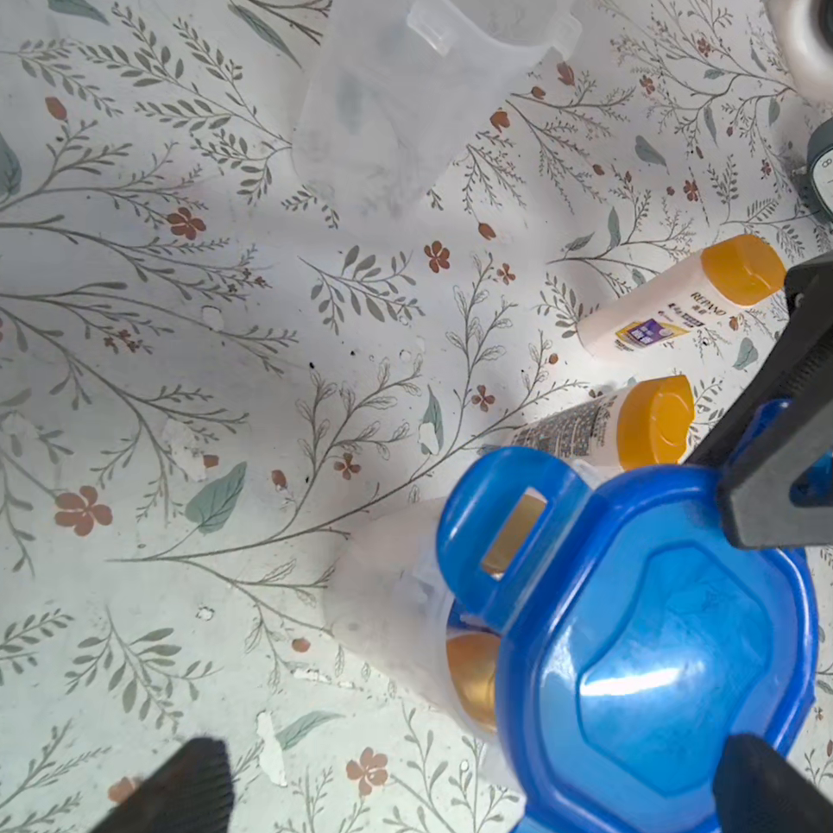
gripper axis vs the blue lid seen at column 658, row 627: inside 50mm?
Yes.
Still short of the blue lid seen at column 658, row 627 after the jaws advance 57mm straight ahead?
No.
